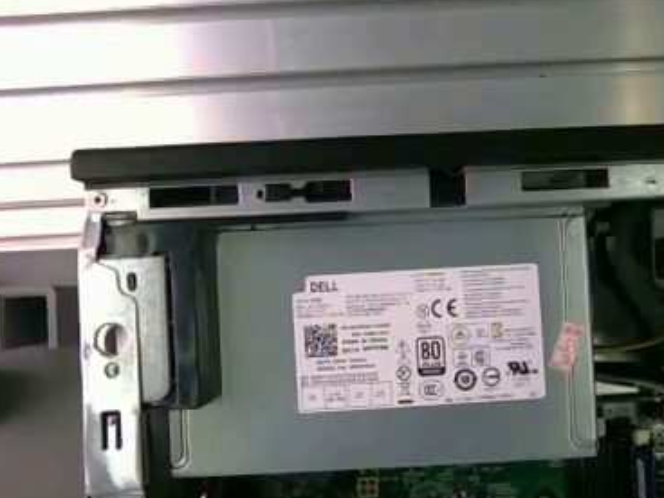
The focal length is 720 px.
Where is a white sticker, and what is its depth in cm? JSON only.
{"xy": [421, 336], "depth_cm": 22.2}
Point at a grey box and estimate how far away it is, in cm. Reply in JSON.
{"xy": [253, 430], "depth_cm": 22.0}
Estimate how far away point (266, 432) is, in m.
0.220
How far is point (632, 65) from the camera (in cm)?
38.5
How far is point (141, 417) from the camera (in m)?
0.207
